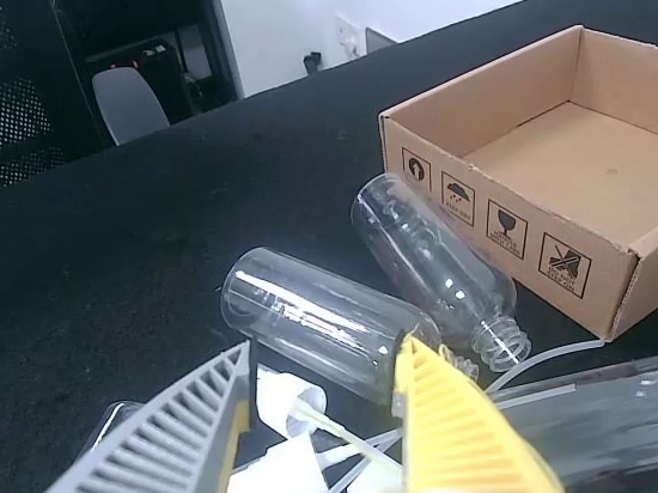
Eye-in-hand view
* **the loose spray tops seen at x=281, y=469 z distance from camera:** 21.8 centimetres
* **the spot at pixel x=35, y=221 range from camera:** 41.2 centimetres
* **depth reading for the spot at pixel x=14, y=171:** 70.8 centimetres
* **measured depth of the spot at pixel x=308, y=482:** 21.6 centimetres
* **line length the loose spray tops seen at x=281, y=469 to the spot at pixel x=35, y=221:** 30.3 centimetres
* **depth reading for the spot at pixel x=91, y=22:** 145.3 centimetres
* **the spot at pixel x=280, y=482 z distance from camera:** 21.5 centimetres
